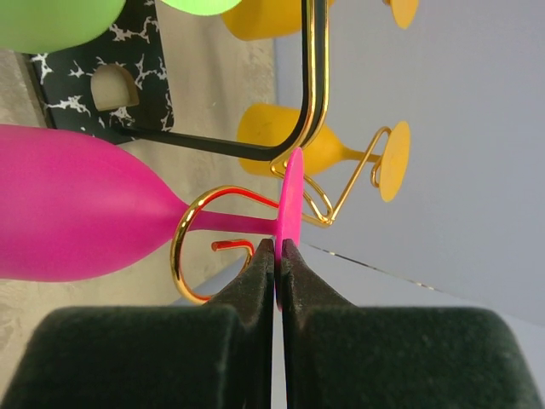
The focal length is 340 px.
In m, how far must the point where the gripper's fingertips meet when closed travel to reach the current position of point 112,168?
0.083

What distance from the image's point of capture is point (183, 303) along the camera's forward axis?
552 millimetres

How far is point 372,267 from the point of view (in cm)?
66.3

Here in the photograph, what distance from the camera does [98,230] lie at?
14.8 centimetres

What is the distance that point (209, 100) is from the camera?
1.604ft

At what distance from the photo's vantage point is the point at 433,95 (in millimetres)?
479

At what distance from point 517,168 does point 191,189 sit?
1.514 feet

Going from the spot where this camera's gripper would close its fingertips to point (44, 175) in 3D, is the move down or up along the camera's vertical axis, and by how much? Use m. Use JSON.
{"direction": "up", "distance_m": 0.030}

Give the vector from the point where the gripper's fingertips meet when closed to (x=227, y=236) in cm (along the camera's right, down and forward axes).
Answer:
(-8.8, 3.3, 44.7)

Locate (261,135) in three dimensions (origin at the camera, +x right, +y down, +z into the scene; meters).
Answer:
(-0.018, -0.077, 0.348)

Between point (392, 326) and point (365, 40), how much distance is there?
55.4cm

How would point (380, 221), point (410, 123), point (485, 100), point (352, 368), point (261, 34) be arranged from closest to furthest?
point (352, 368), point (261, 34), point (485, 100), point (410, 123), point (380, 221)

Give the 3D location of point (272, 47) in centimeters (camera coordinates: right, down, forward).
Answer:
(-0.9, -27.6, 56.9)

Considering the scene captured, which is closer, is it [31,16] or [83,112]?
[31,16]

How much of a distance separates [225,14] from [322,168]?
0.580 ft

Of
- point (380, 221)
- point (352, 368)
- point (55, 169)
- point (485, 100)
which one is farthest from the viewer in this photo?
point (380, 221)

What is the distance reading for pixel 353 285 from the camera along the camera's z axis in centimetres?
62.1

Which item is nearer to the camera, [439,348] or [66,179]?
[439,348]

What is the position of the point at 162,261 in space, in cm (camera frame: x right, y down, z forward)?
(-17.1, 7.7, 49.3)

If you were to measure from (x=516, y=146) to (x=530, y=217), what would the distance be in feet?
0.340

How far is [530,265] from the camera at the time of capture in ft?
1.595

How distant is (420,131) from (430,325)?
1.751ft

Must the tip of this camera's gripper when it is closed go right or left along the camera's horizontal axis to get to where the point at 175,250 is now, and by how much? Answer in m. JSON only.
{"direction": "left", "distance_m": 0.041}

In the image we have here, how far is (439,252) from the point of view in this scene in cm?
56.8

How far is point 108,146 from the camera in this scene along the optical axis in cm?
16.2

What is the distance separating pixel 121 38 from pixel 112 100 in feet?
0.215

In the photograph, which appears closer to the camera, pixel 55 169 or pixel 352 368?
pixel 352 368
